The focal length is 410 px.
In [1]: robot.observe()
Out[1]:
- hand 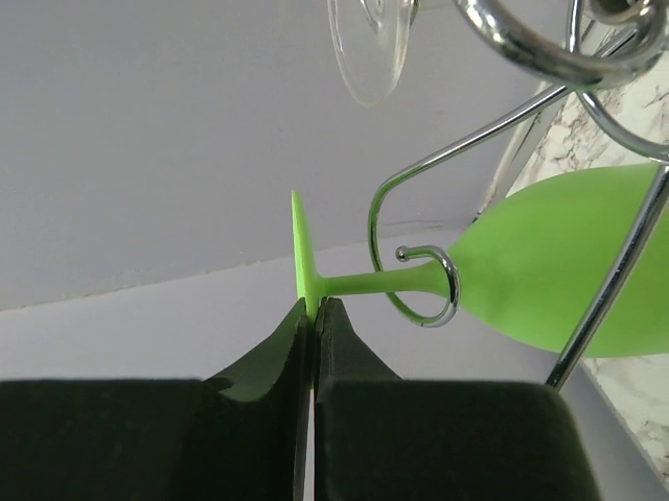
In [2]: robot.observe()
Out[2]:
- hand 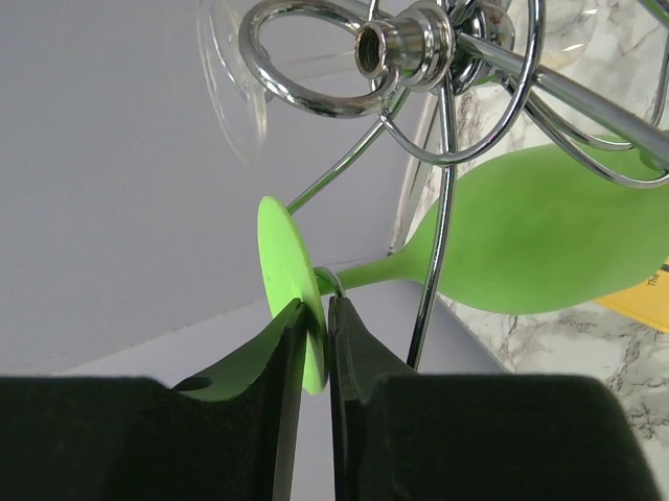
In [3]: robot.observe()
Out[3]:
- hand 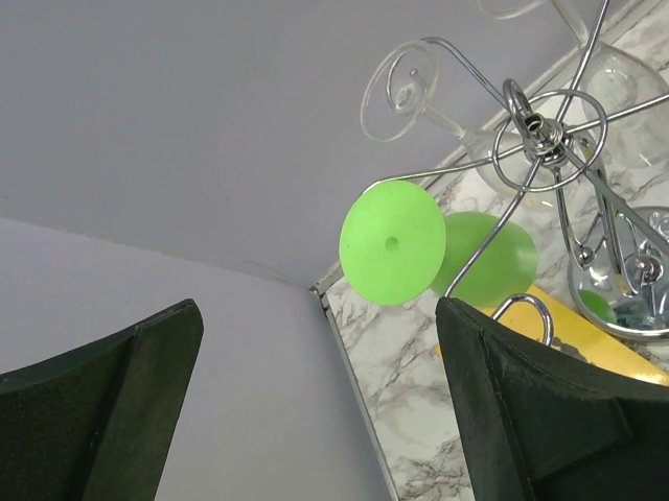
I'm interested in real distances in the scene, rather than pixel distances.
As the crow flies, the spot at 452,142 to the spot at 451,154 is 2.0cm.
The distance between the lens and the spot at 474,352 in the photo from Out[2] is 59.7cm.
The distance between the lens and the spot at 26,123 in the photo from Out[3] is 41.6cm.
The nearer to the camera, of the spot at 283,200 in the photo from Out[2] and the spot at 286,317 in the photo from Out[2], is the spot at 286,317 in the photo from Out[2].
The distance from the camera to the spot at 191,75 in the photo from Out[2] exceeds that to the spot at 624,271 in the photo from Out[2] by 20.7cm.
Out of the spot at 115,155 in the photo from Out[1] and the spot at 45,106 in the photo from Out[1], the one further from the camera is the spot at 115,155 in the photo from Out[1].
